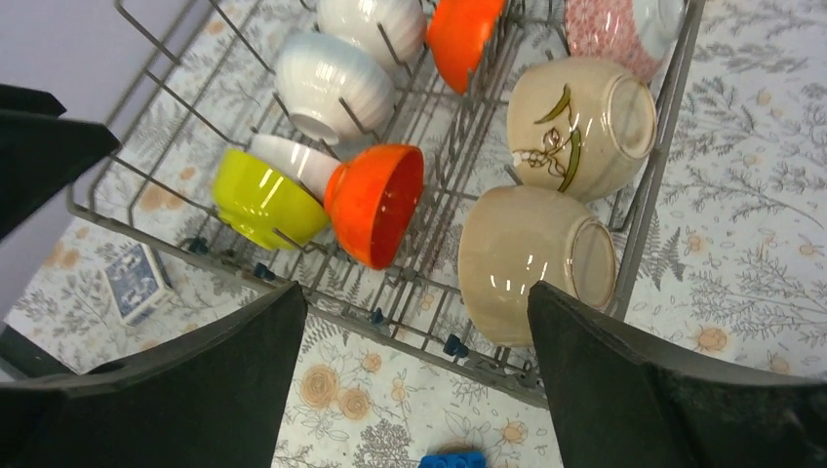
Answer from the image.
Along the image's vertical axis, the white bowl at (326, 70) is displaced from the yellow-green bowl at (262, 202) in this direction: up.
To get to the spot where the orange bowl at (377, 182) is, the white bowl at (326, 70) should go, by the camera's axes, 50 mm to the right, 105 mm down and 49 mm back.
